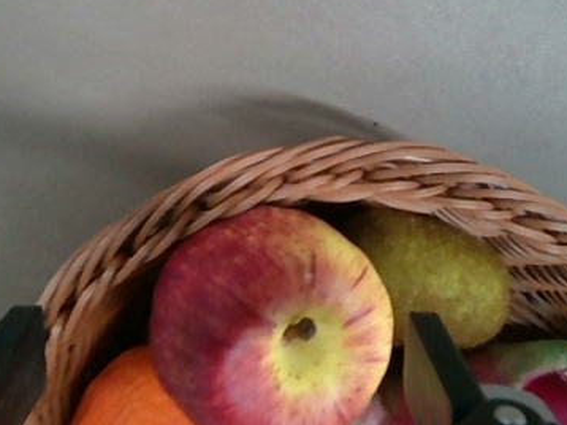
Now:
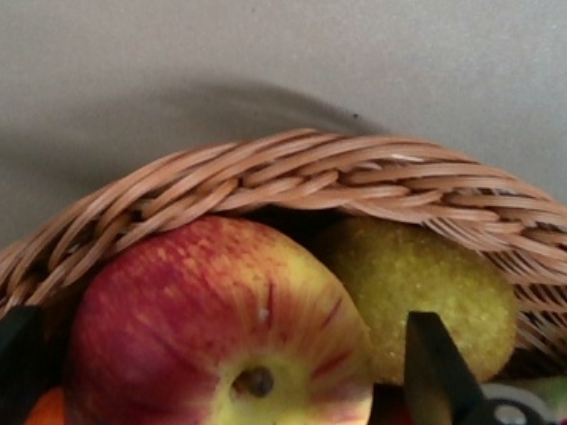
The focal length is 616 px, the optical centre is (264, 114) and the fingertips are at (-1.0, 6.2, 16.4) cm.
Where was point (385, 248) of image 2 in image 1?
[401, 232]
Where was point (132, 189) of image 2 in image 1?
[199, 185]
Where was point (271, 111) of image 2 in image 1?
[305, 120]
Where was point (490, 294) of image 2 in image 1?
[486, 269]
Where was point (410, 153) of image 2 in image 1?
[421, 154]
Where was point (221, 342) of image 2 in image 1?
[278, 297]
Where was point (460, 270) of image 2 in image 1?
[462, 250]
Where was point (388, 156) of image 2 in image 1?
[403, 157]
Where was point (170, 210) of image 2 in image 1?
[230, 201]
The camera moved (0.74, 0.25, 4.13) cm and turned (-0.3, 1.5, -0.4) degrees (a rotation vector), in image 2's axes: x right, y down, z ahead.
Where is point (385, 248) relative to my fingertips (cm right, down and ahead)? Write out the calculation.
Match in image 1: (401, 232)
Lens distortion: small
Without the rotation = (401, 232) rotated by (0.3, -1.5, 0.4) degrees = (383, 229)
Parallax in y = 229 - 248 = -19 px
Pixels from centre = 229 - 114 = 115 px
Depth = (focal length * move down - pixels from centre * move ahead) / parallax = (616 * 0.25 - 115 * 4.13) / (-19) = (154 - 474.95) / (-19) = -320.95 / (-19) = 16.9 cm
Right of the camera = (x - centre x) * depth / focal length = (385 - 264) * 16.9 / 616 = 3.3 cm
Down from the camera = (y - centre y) * depth / focal length = (248 - 114) * 16.9 / 616 = 3.7 cm
Offset = (right, down, depth) - fingertips = (3.3, 3.7, 16.9) - (-1.0, 6.2, 16.4) = (4.3, -2.5, 0.5) cm
Between the fingers? no
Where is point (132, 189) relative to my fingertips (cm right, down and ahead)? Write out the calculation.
Match in image 1: (199, 185)
Lens distortion: small
Without the rotation = (199, 185) rotated by (0.3, -1.5, 0.4) degrees = (182, 181)
Parallax in x = 182 - 132 = 50 px
Pixels from centre = 182 - 264 = -82 px
Depth = (focal length * move right - pixels from centre * move ahead) / parallax = (616 * 0.74 - (-82) * 4.13) / 50 = (455.84 - (-338.66)) / 50 = 794.5 / 50 = 15.9 cm
Right of the camera = (x - centre x) * depth / focal length = (132 - 264) * 15.9 / 616 = -3.4 cm
Down from the camera = (y - centre y) * depth / focal length = (189 - 114) * 15.9 / 616 = 1.9 cm
Offset = (right, down, depth) - fingertips = (-3.4, 1.9, 15.9) - (-1.0, 6.2, 16.4) = (-2.4, -4.3, -0.5) cm
Between the fingers? no
